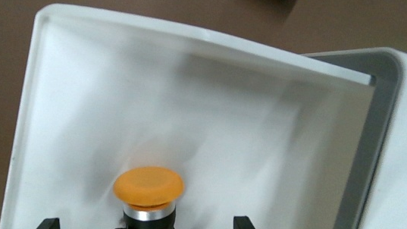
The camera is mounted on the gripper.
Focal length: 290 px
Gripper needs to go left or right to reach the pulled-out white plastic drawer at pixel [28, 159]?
left

